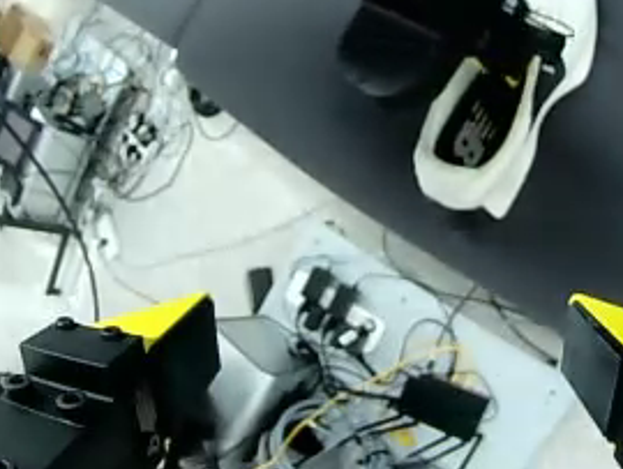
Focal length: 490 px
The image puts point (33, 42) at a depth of 226 centimetres.
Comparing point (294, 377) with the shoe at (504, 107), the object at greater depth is point (294, 377).
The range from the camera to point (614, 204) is 38 centimetres.
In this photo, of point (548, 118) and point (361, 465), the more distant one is point (361, 465).
